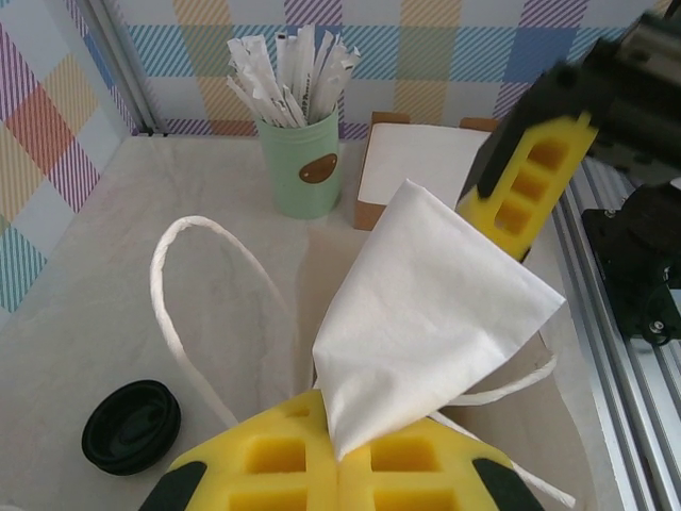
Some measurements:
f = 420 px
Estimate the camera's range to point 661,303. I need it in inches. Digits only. 19.3
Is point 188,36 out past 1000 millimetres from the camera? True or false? false
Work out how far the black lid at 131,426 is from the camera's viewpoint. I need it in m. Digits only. 0.423
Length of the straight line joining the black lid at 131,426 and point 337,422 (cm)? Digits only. 43.2
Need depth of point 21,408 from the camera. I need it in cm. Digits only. 45.8
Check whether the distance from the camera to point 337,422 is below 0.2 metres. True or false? true
